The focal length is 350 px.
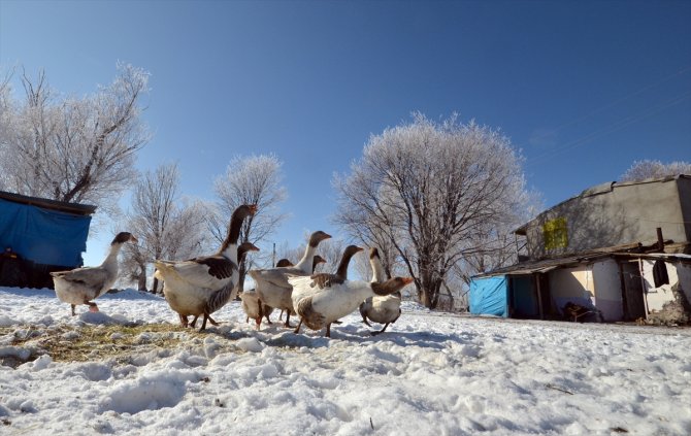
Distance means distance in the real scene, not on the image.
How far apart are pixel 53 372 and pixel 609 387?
14.2ft

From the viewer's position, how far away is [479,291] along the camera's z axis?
22469mm

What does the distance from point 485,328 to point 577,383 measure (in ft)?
19.3

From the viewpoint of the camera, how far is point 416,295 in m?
35.9

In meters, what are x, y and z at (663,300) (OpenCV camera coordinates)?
(13.86, 3.60, 15.38)

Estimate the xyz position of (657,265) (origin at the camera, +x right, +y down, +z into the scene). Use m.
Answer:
(14.02, 2.13, 15.87)

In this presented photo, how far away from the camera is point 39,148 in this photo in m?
21.0

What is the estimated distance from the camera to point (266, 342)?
4355 millimetres

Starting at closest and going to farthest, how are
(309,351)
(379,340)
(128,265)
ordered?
(309,351) < (379,340) < (128,265)

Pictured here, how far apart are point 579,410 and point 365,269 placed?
50.0m

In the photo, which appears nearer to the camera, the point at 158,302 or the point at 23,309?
the point at 23,309

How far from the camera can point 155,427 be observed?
1825 millimetres

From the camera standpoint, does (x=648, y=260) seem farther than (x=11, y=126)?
No

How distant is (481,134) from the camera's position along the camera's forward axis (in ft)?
83.9

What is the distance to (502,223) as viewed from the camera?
25.2m

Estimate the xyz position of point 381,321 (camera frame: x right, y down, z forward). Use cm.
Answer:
(63, 181, 621)

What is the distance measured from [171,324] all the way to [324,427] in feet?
15.9

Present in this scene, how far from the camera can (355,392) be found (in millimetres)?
2439

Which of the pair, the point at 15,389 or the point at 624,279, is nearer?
the point at 15,389

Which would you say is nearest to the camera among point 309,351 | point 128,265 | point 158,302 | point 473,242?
point 309,351

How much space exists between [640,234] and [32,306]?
24355mm

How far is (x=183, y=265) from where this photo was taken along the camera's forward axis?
450 centimetres

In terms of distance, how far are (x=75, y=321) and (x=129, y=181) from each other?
873 inches
